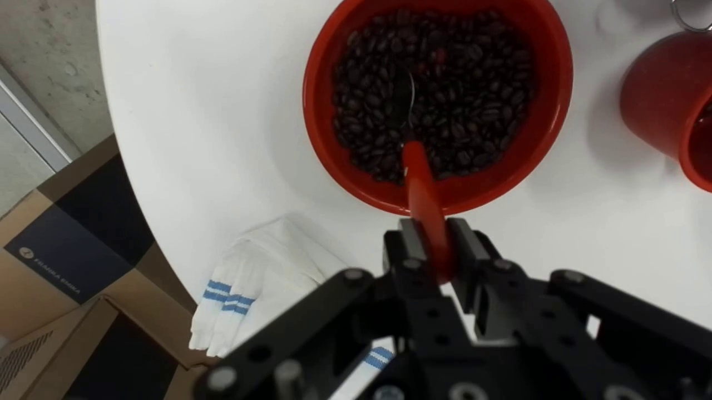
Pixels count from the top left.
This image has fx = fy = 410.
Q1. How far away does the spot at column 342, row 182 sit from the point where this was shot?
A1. ~0.276 metres

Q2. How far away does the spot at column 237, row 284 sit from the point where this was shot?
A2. ~0.380 metres

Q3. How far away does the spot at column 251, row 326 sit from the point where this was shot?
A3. ~0.402 metres

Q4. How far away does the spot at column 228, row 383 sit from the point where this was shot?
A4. ~0.084 metres

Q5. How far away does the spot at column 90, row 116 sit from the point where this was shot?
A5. ~1.100 metres

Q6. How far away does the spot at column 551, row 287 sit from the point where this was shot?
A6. ~0.119 metres

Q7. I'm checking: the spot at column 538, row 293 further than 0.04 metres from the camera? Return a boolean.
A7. true

